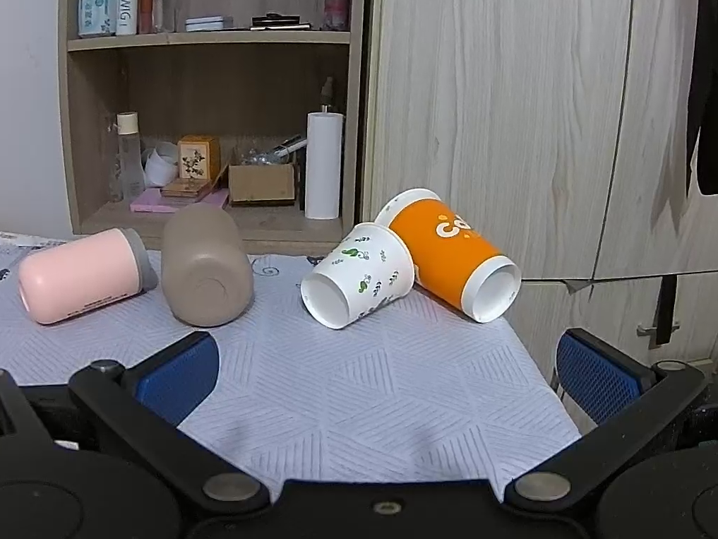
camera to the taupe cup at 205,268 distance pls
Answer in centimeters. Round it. Approx. 38 centimeters.
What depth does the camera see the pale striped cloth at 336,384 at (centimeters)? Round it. Approx. 35 centimeters.
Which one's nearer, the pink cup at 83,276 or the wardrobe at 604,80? The pink cup.
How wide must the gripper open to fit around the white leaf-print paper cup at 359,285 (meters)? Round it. Approx. 0.06 meters.
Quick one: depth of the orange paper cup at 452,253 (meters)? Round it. Approx. 0.45 meters.
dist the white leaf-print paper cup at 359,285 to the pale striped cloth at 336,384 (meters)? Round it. Approx. 0.09 meters.
